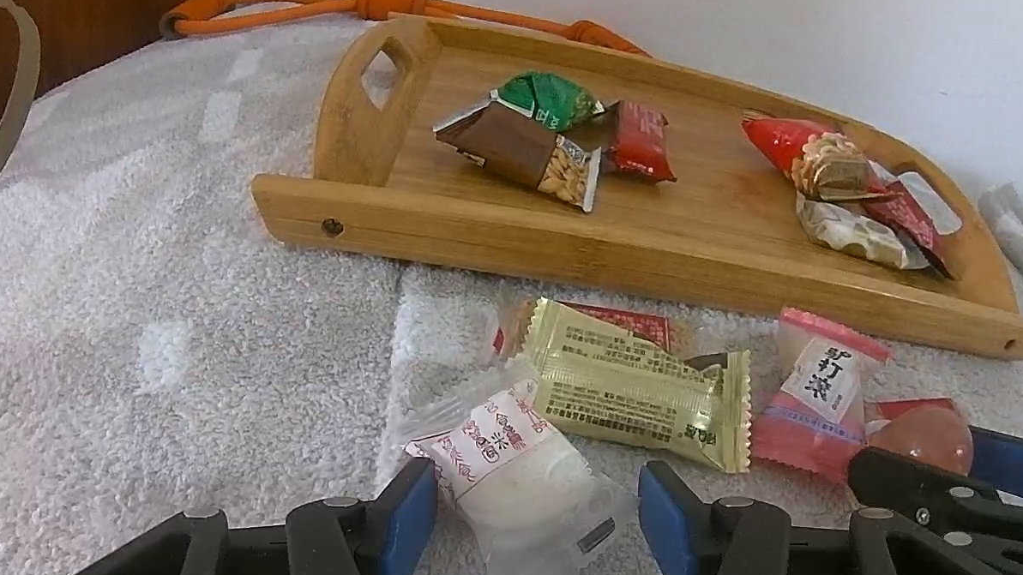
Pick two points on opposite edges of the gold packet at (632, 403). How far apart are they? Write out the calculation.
True size ≈ 3.4 cm
Edge pixels: (623, 444), (648, 340)
Size in the image = √((648 − 623)² + (444 − 340)²) = 107 px
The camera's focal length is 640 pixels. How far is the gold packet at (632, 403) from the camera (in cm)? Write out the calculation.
Depth = focal length × true size ÷ size in the image = 640 × 3.4 ÷ 107 = 20.3 cm
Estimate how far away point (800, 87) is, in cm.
49.7
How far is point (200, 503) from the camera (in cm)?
15.2
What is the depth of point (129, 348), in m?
0.182
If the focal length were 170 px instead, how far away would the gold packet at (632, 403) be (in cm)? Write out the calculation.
Depth = focal length × true size ÷ size in the image = 170 × 3.4 ÷ 107 = 5.4 cm
